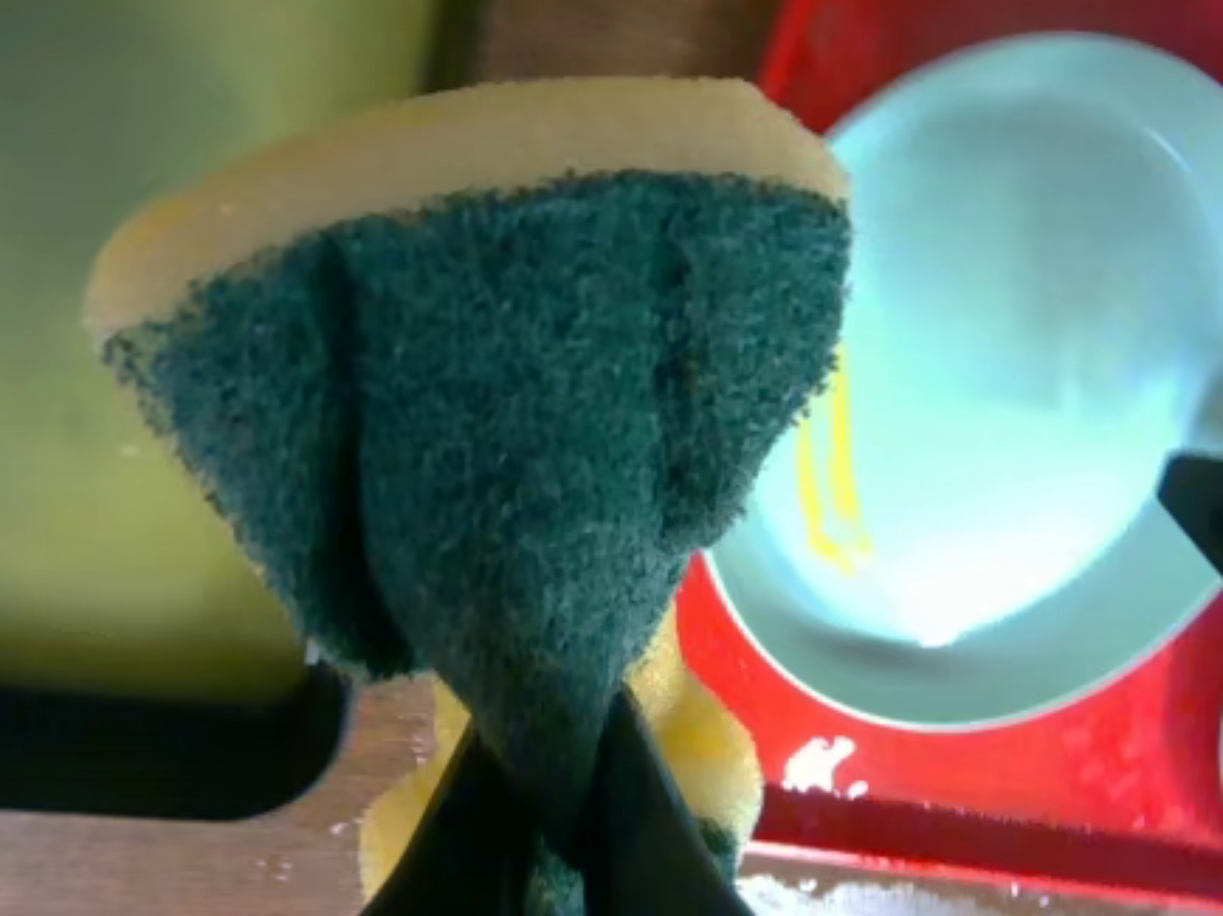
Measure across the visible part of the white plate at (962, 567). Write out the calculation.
True size ≈ 19.7 cm
Edges: (940, 729), (1137, 47)
Size in pixels = sqrt((1137 - 940)^2 + (729 - 47)^2) = 710 px
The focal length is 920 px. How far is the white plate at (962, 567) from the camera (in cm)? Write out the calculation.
Distance = focal length * true size / size in pixels = 920 * 19.7 / 710 = 25.5 cm
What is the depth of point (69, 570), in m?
0.216
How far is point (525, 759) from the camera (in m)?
0.076
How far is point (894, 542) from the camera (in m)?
0.266
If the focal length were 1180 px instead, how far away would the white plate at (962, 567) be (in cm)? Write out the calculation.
Distance = focal length * true size / size in pixels = 1180 * 19.7 / 710 = 32.7 cm
